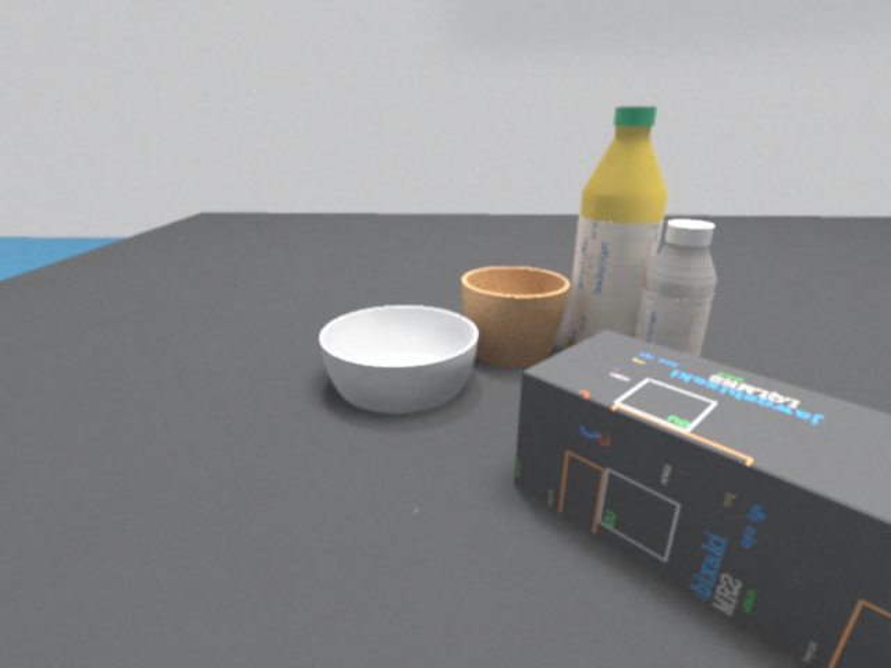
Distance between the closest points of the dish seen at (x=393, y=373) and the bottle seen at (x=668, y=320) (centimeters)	13cm
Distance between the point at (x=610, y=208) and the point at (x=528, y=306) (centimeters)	10cm
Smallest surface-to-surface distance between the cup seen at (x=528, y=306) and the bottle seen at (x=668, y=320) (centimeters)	6cm
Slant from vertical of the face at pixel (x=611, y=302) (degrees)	0°
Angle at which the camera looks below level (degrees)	23°
